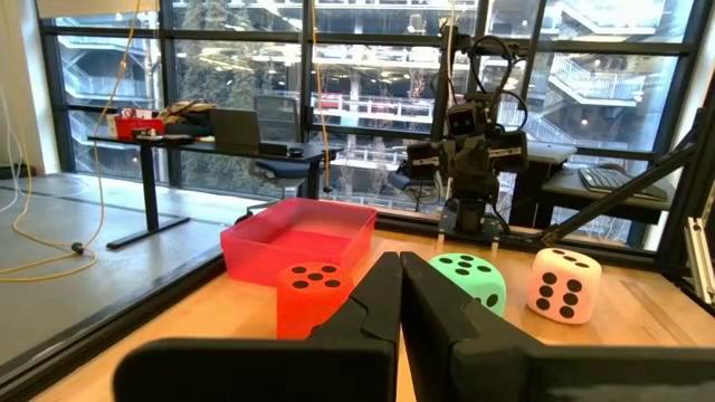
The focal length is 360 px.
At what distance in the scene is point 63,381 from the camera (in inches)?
13.21

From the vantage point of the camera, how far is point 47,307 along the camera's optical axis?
5.398 ft

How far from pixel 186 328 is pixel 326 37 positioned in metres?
2.387

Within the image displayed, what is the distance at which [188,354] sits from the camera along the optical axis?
0.036m

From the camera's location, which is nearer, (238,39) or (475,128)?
(475,128)

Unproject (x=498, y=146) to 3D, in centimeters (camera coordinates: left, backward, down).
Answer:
(-21.3, -55.7, -8.9)

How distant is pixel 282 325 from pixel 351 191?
2.324 metres

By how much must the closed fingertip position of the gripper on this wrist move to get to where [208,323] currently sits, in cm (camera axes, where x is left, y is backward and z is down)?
(19.0, -31.5, 12.2)

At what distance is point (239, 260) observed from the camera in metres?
0.510

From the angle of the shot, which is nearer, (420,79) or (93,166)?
(420,79)

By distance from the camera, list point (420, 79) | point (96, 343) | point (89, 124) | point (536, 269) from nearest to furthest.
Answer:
1. point (96, 343)
2. point (536, 269)
3. point (420, 79)
4. point (89, 124)

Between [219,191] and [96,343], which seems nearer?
[96,343]

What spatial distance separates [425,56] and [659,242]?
1.983m

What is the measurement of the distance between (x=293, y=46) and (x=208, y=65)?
0.714m

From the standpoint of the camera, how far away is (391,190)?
2616mm

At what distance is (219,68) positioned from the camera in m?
2.706

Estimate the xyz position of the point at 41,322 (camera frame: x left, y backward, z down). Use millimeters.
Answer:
(1388, -1557, 513)

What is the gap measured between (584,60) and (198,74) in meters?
2.647

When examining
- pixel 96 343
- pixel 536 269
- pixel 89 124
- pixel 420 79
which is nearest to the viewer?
pixel 96 343

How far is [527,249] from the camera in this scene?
0.666m

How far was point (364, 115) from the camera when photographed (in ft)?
8.268

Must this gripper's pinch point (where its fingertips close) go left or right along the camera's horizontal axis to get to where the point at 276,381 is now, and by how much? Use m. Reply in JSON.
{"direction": "left", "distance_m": 0.019}

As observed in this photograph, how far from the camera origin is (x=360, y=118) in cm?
253.3

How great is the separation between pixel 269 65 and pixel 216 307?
2476 mm

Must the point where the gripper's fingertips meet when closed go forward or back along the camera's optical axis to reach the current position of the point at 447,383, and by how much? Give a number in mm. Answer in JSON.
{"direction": "back", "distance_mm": 47}

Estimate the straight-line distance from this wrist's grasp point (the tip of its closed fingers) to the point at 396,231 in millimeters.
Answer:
612

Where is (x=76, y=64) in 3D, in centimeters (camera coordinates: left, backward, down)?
(236.0, -296.8, -116.2)
